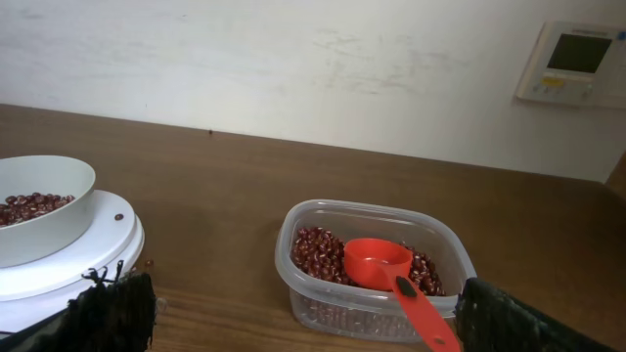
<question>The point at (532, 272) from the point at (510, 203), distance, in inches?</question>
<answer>They're about 6.5 in apart.</answer>
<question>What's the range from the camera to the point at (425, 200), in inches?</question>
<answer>That's 19.2 in.</answer>
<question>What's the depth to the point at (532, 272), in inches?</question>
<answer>14.5 in from the camera.</answer>
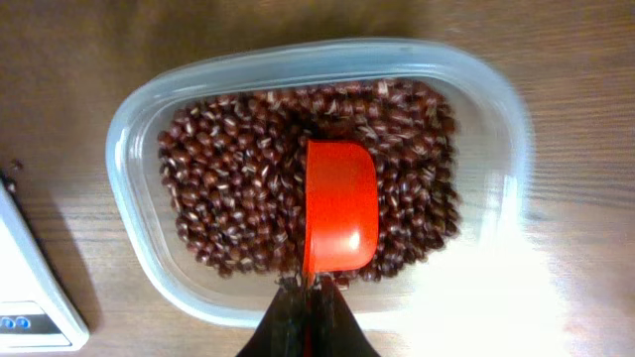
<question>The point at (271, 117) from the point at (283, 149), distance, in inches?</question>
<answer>They're about 0.6 in apart.</answer>
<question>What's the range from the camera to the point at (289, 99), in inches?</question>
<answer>That's 5.2 in.</answer>
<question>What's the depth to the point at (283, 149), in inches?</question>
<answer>5.5 in from the camera.</answer>
